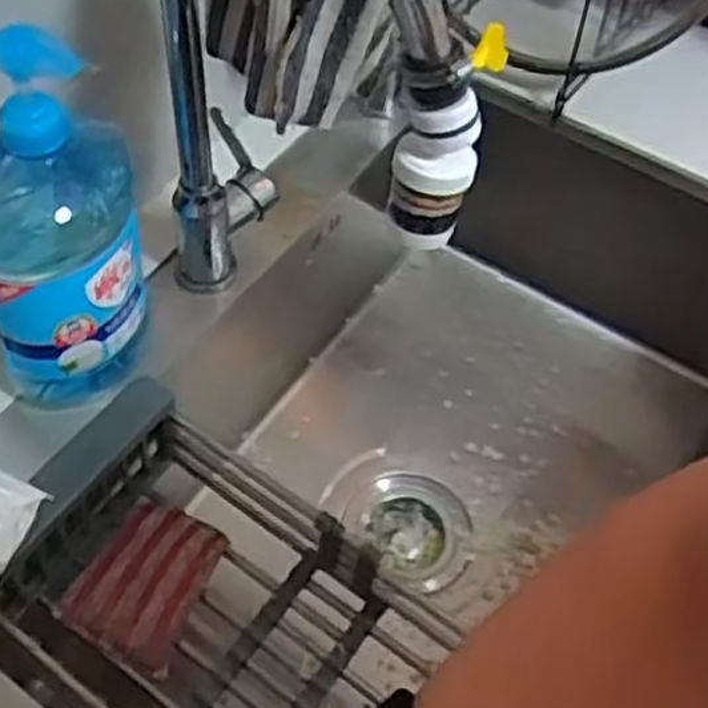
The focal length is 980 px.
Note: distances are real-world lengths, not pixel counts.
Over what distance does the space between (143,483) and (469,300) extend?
41.0 cm

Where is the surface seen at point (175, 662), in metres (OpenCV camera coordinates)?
(-0.121, 0.207, 0.666)

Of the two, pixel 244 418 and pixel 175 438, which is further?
pixel 244 418

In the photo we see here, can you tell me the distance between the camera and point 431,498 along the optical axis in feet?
2.939

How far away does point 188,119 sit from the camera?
644mm

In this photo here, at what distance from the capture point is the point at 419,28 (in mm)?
485

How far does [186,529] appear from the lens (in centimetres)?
71.0

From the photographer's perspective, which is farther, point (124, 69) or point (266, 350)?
point (266, 350)

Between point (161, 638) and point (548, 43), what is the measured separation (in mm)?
700

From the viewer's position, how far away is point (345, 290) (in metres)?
0.999

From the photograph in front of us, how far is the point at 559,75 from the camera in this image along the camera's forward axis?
2.859ft

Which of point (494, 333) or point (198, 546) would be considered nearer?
point (198, 546)

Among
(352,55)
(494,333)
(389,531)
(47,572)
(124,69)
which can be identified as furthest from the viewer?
(494,333)

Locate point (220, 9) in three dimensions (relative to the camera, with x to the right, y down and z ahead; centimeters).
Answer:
(-7.2, -18.6, 51.6)

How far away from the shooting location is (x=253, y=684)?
663mm

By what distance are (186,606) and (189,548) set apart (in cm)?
3.9

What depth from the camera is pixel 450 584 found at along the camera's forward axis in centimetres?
85.1

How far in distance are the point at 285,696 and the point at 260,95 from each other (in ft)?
1.290

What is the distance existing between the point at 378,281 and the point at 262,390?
18.7 centimetres

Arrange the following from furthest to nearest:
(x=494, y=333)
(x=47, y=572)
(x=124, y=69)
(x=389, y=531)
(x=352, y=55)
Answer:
(x=494, y=333)
(x=389, y=531)
(x=124, y=69)
(x=47, y=572)
(x=352, y=55)

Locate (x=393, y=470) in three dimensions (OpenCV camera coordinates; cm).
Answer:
(3.5, 10.5, 90.3)

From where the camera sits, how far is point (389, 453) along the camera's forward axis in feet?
2.999

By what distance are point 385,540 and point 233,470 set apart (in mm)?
232
